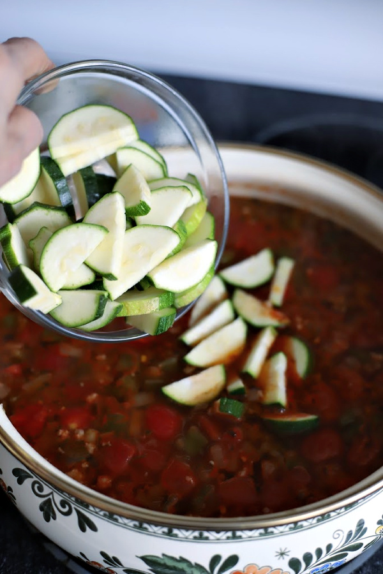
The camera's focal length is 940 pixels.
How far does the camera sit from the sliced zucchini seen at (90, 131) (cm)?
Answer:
51.9 cm
